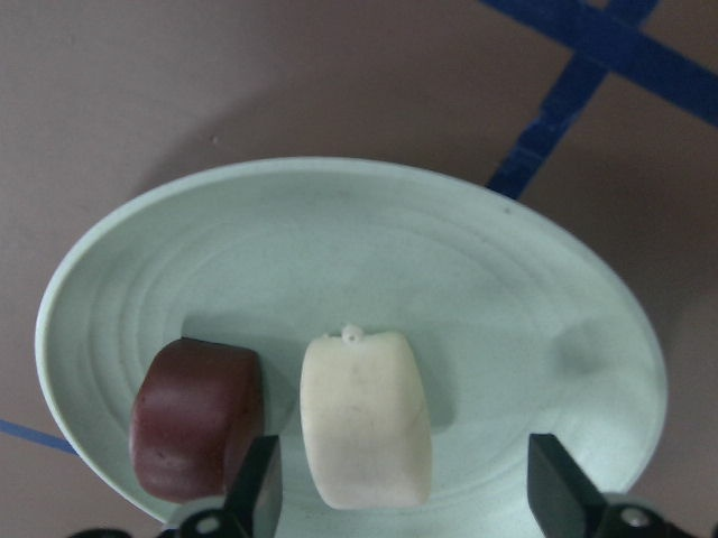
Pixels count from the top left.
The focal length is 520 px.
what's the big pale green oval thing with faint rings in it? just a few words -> a shallow bowl or plate
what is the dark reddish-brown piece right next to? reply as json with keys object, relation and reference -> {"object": "dark reddish-brown piece", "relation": "next to", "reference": "off-white piece"}
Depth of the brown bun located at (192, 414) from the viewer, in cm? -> 16.1
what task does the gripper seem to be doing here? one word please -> picking
